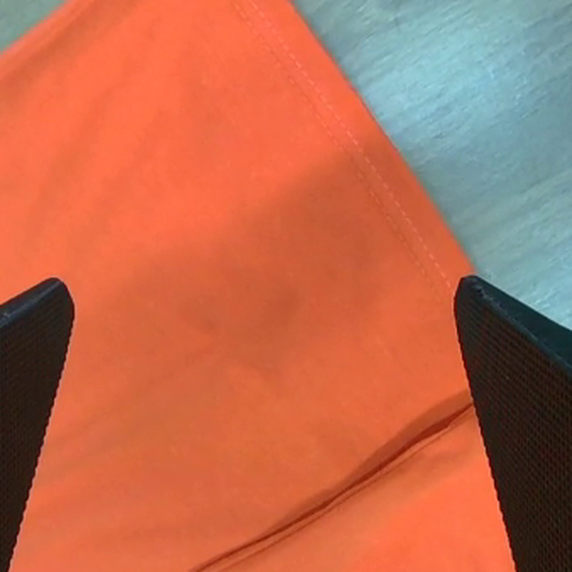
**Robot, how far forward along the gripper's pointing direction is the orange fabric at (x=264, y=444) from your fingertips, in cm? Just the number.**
1.7

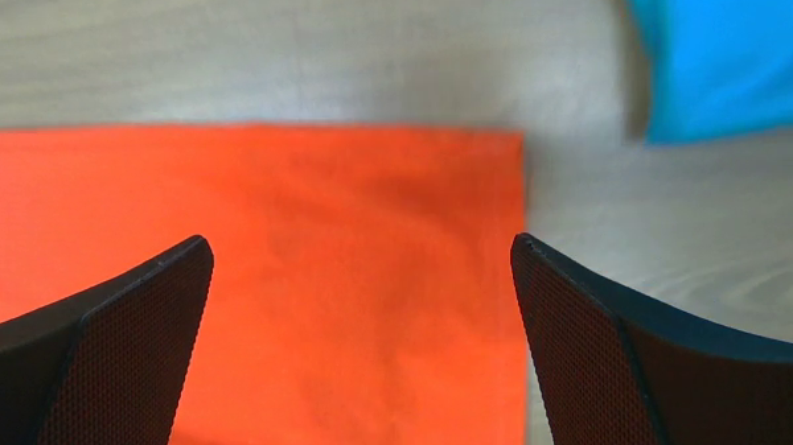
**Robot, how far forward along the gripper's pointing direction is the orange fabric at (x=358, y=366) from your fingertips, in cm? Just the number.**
1.0

